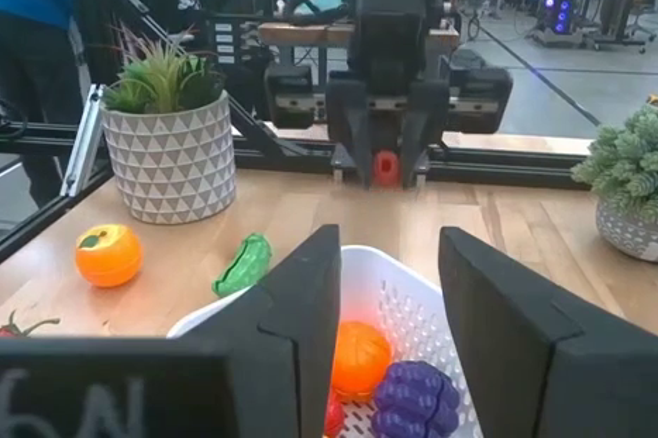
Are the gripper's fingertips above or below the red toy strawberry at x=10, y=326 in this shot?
Above
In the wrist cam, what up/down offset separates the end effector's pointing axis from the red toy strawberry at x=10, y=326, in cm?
15.6 cm down
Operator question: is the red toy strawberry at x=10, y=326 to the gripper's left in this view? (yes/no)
Yes
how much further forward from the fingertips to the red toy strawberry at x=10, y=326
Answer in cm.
17.1 cm
